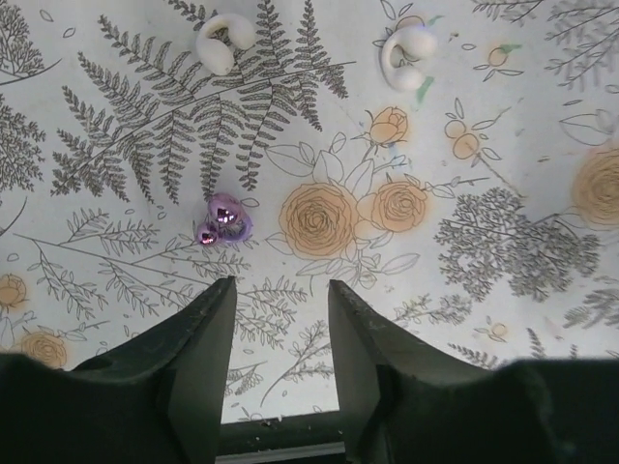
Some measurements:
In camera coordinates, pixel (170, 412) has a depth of 6.5 cm.
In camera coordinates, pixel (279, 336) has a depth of 22.9 cm.
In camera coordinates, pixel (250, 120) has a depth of 20.0 cm.
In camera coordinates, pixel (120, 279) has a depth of 21.8 cm.
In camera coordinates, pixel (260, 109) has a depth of 19.9 cm.
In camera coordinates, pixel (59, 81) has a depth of 19.3 cm.
